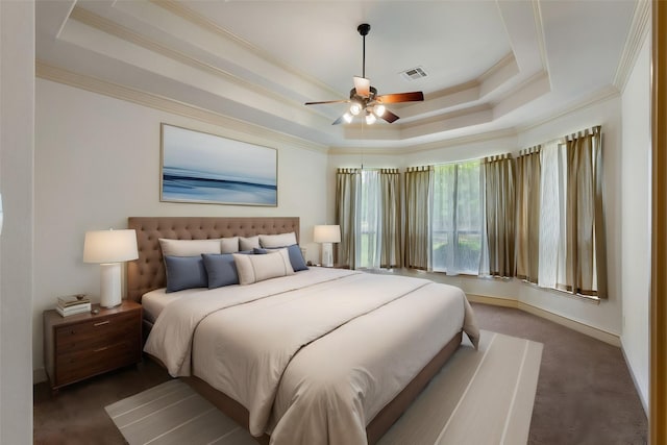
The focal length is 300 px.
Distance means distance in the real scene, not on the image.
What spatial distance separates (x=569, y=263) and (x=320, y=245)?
348cm

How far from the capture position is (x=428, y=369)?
2332 mm

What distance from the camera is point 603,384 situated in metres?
2.44

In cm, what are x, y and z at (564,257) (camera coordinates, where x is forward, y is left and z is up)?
(367, -282, -43)

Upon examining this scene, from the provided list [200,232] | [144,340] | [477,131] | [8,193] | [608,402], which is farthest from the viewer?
[477,131]

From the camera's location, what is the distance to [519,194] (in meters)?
4.33

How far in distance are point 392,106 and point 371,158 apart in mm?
1150

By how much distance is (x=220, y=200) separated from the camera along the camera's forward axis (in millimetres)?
3787

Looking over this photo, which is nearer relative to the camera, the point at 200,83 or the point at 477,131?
the point at 200,83

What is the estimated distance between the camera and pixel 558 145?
377 centimetres

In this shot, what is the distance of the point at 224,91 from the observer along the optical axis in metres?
3.27

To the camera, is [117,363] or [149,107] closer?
[117,363]

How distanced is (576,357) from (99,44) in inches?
199

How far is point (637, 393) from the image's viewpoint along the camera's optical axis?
2.29 m

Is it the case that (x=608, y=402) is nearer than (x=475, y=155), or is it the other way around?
(x=608, y=402)

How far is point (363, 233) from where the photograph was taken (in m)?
5.57

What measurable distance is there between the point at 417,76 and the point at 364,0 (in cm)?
149

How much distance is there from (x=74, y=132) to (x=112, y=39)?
2.91 ft

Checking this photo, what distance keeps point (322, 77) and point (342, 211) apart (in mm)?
2381

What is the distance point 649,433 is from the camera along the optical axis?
0.59 meters

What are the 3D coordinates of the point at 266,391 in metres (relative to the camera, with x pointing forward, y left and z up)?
(1.53, 0.34, -0.86)

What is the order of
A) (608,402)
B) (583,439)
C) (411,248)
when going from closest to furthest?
(583,439)
(608,402)
(411,248)

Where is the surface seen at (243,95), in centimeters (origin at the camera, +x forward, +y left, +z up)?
(346, 104, 147)
